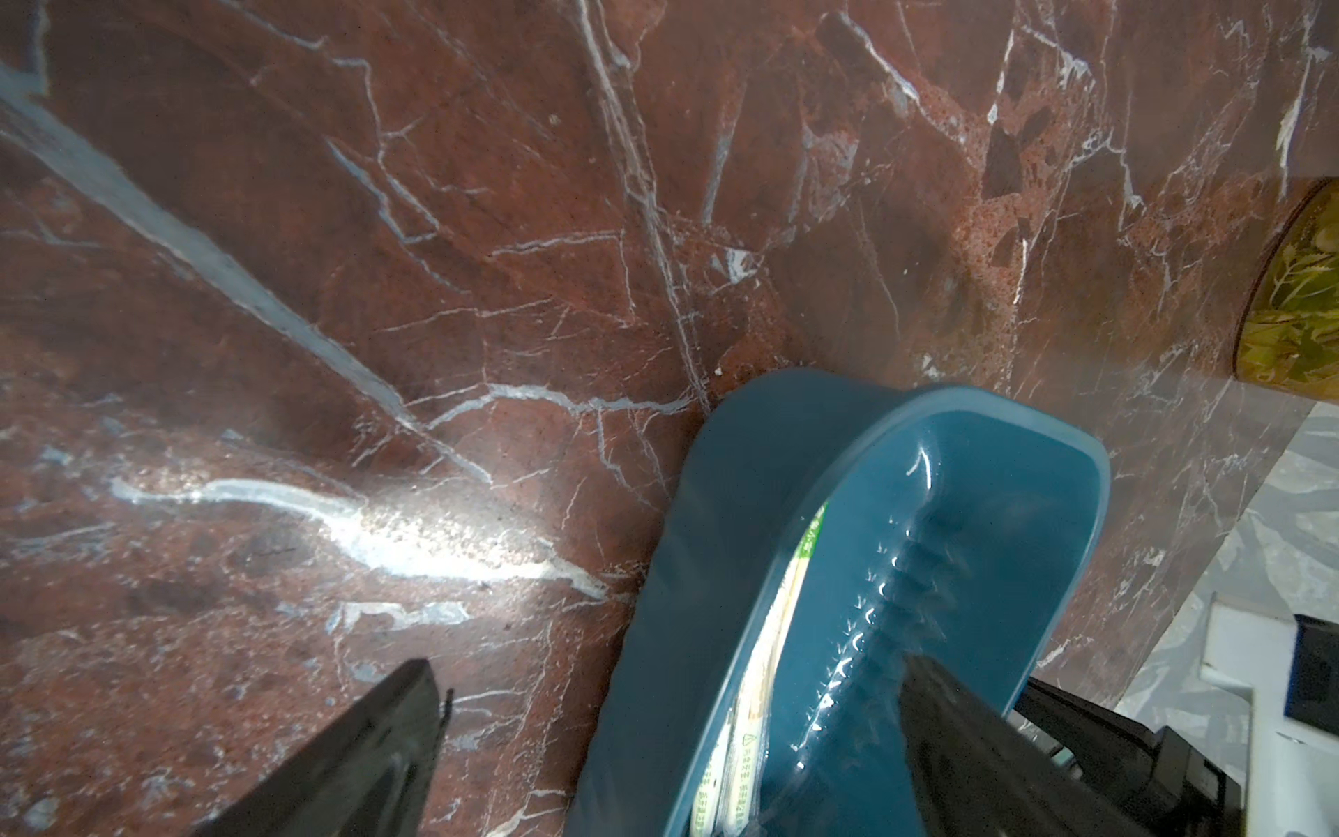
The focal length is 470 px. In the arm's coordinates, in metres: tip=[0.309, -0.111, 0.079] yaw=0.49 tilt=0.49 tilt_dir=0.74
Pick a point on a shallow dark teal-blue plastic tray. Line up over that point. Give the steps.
Shallow dark teal-blue plastic tray: pixel (964, 486)
Going straight down, the gripper lands at: (570, 514)
Error right in the image ≈ 0.166 m
Error up in the image ≈ -0.018 m, after correcting for the viewing angle (in raw pixels, the point is above the landing spot)
Image right, in the arm's axes = (cos(yaw), sin(yaw)) = (cos(0.49), sin(0.49)) = (0.882, 0.471)
Image up, in the arm's axes = (-sin(yaw), cos(yaw)) = (-0.471, 0.882)
Move = error right * image right + error up * image up = 0.166 * (0.882, 0.471) + (-0.018) * (-0.471, 0.882) = (0.155, 0.062) m
Target = tip + move = (0.309, -0.111) + (0.155, 0.062) = (0.464, -0.049) m
Distance to move = sqrt(0.155^2 + 0.062^2) = 0.167 m
Already lined up (within 0.02 m)? 0.167 >= 0.02, so no
